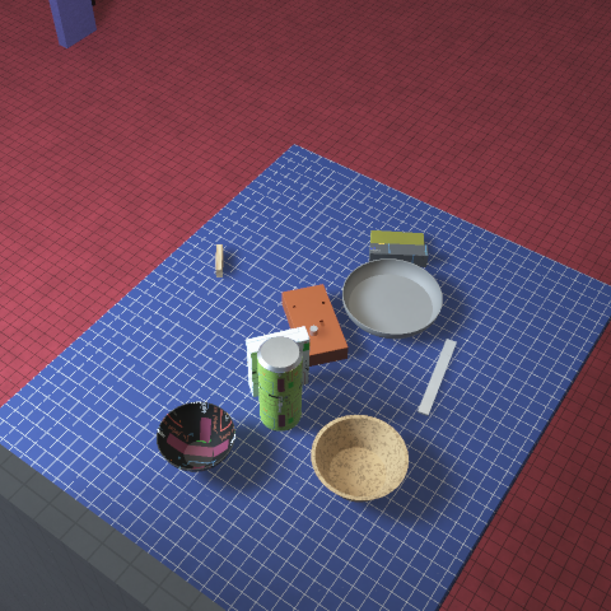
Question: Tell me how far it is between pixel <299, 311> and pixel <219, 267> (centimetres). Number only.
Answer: 14.6

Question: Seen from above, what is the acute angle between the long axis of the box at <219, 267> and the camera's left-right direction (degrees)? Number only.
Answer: 87

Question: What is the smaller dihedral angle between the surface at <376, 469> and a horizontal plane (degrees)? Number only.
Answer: 0

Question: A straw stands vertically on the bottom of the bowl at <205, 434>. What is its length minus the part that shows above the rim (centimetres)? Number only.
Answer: 4.4

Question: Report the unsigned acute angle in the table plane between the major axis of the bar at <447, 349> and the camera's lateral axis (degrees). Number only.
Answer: 67

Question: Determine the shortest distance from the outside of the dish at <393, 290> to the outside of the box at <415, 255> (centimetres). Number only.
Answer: 1.3

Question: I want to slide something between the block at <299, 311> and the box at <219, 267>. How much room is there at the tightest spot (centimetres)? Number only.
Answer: 10.1

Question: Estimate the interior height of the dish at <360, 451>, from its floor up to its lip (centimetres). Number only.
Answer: 3.9

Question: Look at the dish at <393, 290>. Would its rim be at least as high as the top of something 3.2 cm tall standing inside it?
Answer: No

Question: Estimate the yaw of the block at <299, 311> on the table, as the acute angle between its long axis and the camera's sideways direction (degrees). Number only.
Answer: 74

